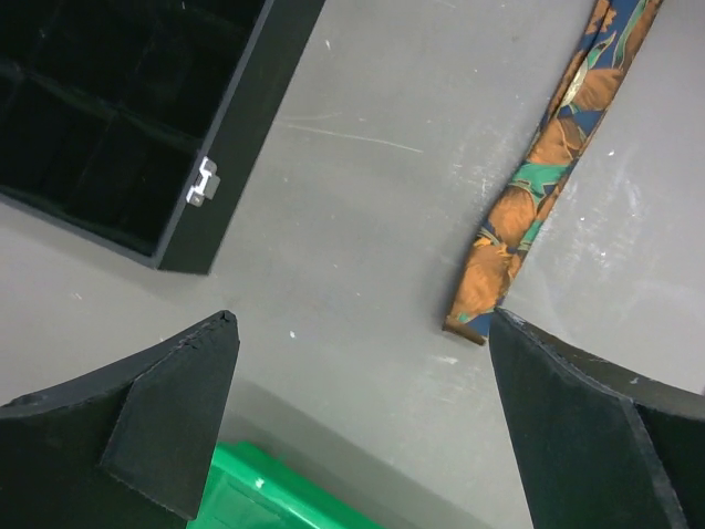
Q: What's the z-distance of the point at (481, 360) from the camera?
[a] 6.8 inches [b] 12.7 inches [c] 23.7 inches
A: [b] 12.7 inches
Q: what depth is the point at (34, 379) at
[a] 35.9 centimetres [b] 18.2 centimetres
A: [a] 35.9 centimetres
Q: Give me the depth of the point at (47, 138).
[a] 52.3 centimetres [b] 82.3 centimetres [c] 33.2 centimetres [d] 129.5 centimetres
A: [c] 33.2 centimetres
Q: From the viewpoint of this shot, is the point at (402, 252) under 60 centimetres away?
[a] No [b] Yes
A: [b] Yes
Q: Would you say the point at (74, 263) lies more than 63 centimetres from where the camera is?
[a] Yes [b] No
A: [b] No
